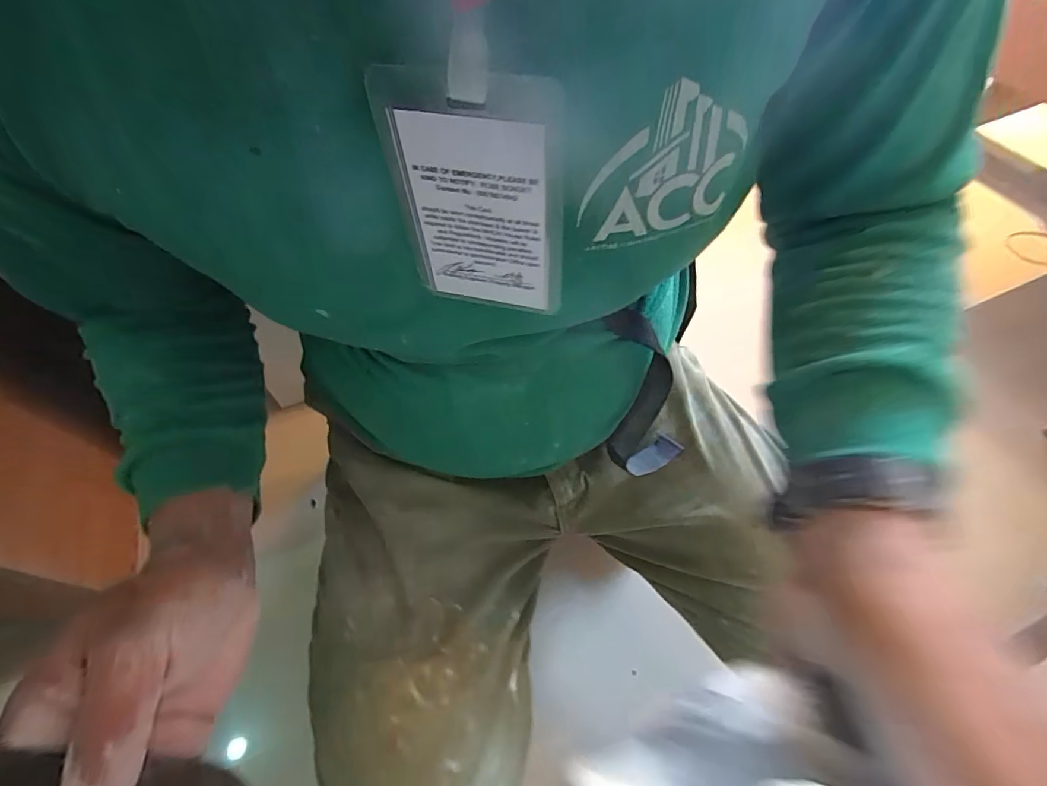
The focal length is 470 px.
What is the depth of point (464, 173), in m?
0.186
